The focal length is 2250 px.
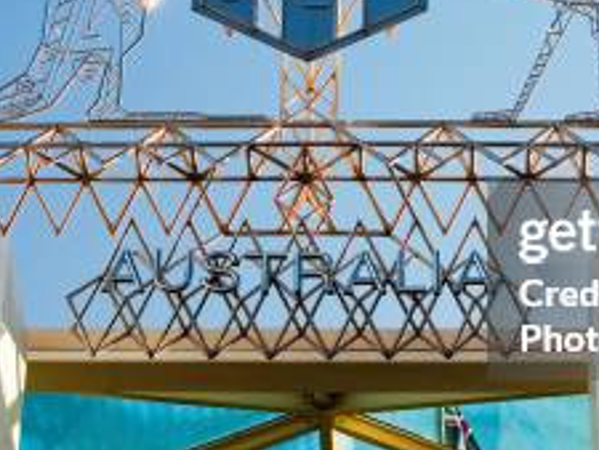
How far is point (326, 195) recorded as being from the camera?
11.4 m

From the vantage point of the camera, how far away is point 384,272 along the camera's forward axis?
1109 cm

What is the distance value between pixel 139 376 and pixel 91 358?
312 mm

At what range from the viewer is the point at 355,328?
36.4ft

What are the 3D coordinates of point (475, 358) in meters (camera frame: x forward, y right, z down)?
(11.13, 0.86, 0.65)

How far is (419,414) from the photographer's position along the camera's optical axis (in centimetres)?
1398

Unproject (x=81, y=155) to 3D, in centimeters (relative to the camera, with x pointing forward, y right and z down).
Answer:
(1156, -112, -35)

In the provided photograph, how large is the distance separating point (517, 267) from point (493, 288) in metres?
0.21

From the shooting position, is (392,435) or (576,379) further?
(392,435)

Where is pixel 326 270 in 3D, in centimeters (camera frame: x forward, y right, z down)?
(1109, 13, 22)

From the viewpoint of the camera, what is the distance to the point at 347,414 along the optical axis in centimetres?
1384

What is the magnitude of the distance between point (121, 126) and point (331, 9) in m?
1.29

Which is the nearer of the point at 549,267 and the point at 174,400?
the point at 549,267

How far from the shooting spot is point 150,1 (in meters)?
12.2

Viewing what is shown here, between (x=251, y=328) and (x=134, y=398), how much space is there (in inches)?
77.2

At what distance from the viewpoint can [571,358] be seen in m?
10.7

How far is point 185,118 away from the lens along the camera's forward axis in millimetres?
11641

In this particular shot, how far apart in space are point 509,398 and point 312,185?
83.9 inches

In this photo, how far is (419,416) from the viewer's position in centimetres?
1401

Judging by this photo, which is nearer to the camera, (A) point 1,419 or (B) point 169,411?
(A) point 1,419

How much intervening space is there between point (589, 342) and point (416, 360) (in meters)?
0.98
